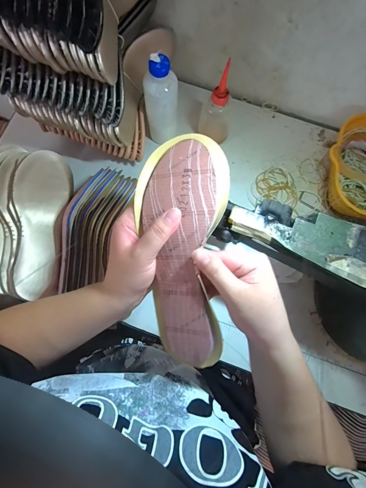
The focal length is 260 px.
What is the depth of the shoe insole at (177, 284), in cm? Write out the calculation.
Endpoints: (190, 133), (180, 363)
Real size ≈ 24.8 cm
Size in pixels = √((190 - 180)² + (363 - 133)²) = 230 px
Depth = focal length · real size / size in pixels = 260 · 24.8 / 230 = 28.0 cm
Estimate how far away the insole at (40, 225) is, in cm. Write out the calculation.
Endpoints: (43, 150), (43, 296)
Real size ≈ 25.9 cm
Size in pixels = 296 - 150 = 146 px
Depth = focal length · real size / size in pixels = 260 · 25.9 / 146 = 46.1 cm
